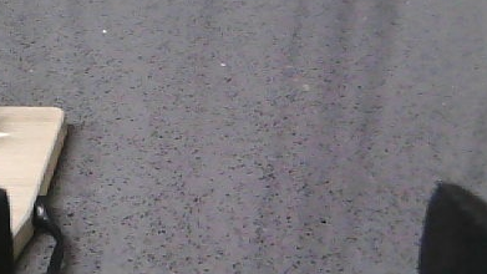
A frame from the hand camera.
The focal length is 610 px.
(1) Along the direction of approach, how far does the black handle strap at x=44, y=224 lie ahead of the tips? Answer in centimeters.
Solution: Around 18.6 cm forward.
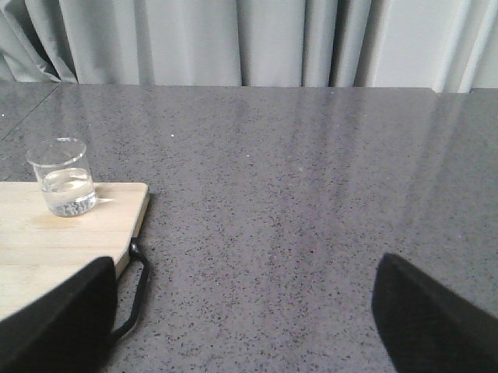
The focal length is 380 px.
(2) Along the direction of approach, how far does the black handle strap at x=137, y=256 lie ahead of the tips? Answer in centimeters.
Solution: Around 19.1 cm forward.
